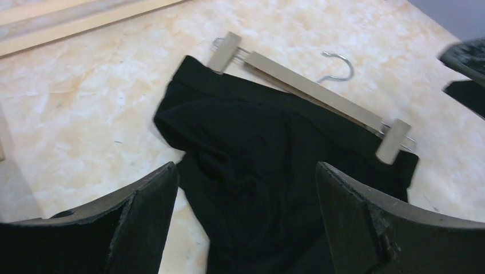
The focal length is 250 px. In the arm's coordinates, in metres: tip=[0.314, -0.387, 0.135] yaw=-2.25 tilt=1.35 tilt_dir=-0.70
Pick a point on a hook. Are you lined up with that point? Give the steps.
Hook: pixel (329, 77)
Going straight down, the gripper lands at: (235, 208)
Offset right in the picture ≈ 0.125 m
Offset up in the picture ≈ 0.179 m
Picture right, in the arm's axes = (cos(yaw), sin(yaw)) = (cos(-2.25), sin(-2.25)) = (-0.628, -0.778)
Picture up, in the arm's axes = (-sin(yaw), cos(yaw)) = (0.778, -0.628)
Move = offset right · picture right + offset up · picture up = 0.125 · (-0.628, -0.778) + 0.179 · (0.778, -0.628) = (0.061, -0.210) m
New position = tip + move = (0.314, -0.387) + (0.061, -0.210) = (0.375, -0.597) m
Distance to move = √(0.061² + (-0.210)²) = 0.219 m
Lined up (within 0.02 m)? 0.219 ≥ 0.02, so no
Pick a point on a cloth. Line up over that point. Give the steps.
Cloth: pixel (255, 135)
Going straight down, the gripper lands at: (235, 208)
Offset right in the picture ≈ 0.020 m
Offset up in the picture ≈ 0.079 m
Picture right, in the arm's axes = (cos(yaw), sin(yaw)) = (cos(-2.25), sin(-2.25)) = (-0.628, -0.778)
Picture up, in the arm's axes = (-sin(yaw), cos(yaw)) = (0.778, -0.628)
Move = offset right · picture right + offset up · picture up = 0.020 · (-0.628, -0.778) + 0.079 · (0.778, -0.628) = (0.049, -0.065) m
New position = tip + move = (0.314, -0.387) + (0.049, -0.065) = (0.363, -0.452) m
Distance to move = √(0.049² + (-0.065)²) = 0.081 m
Lined up to begin with (within 0.02 m)? 0.081 ≥ 0.02, so no
